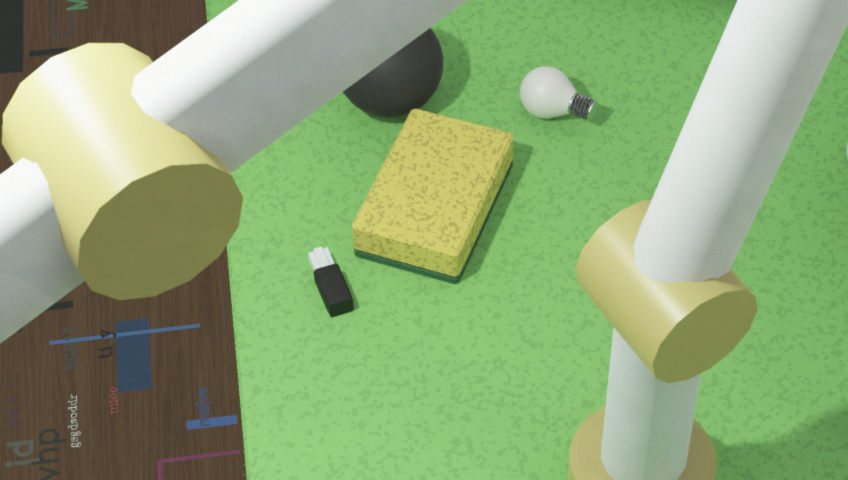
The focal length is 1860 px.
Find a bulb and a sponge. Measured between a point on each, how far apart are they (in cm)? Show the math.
Bulb: pixel (554, 95), depth ≈ 112.4 cm
Sponge: pixel (433, 196), depth ≈ 107.0 cm
Offset in the image plane ≈ 9.6 cm
Depth offset = 112.4 - 107.0 = 5.4 cm
Straight-line distance = √(offset in the image plane² + depth offset²) = √(9.6² + 5.4²) = 11.0 cm
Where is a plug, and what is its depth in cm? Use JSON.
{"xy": [330, 283], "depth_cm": 105.1}
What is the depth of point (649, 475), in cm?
92.2
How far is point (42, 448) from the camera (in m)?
1.788
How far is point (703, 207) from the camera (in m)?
0.784
